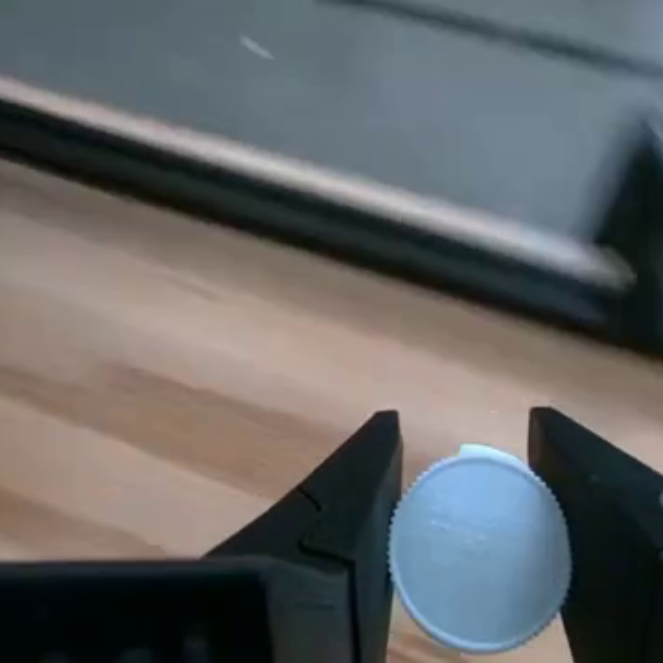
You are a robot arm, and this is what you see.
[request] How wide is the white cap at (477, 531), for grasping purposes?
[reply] 25 mm
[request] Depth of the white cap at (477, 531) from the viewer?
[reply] 80 mm
